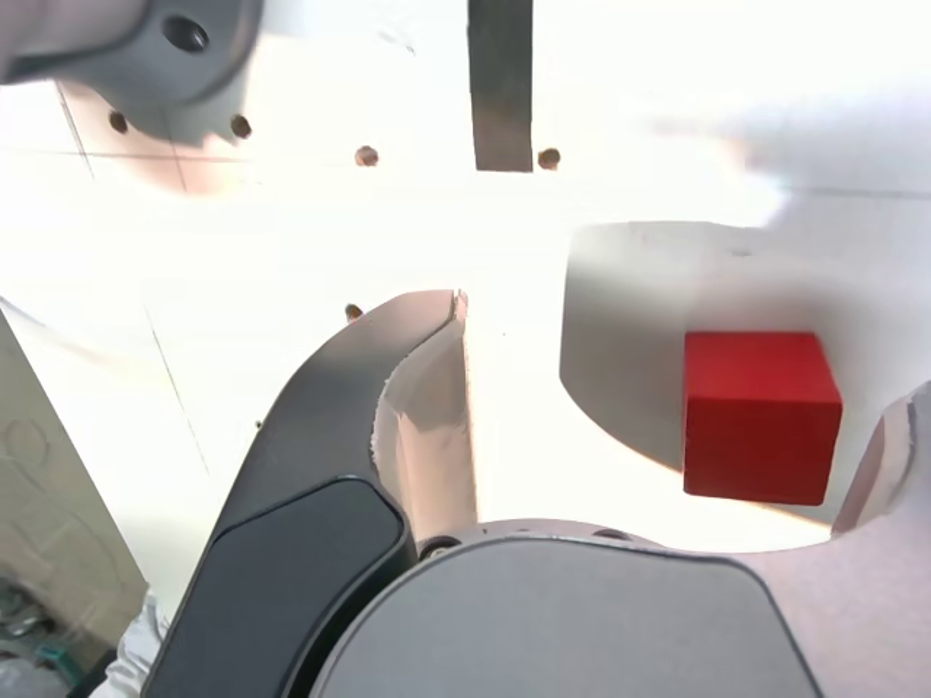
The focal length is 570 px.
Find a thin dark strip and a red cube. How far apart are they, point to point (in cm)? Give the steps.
Thin dark strip: pixel (499, 86), depth ≈ 17.5 cm
Red cube: pixel (760, 416), depth ≈ 16.4 cm
Offset across the image ≈ 12.6 cm
Depth offset = 17.5 - 16.4 = 1.1 cm
Distance = sqrt(offset across the image^2 + depth offset^2) = sqrt(12.6^2 + 1.1^2) = 12.6 cm
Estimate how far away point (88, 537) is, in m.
2.24
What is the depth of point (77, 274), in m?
0.28
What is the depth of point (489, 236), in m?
0.20
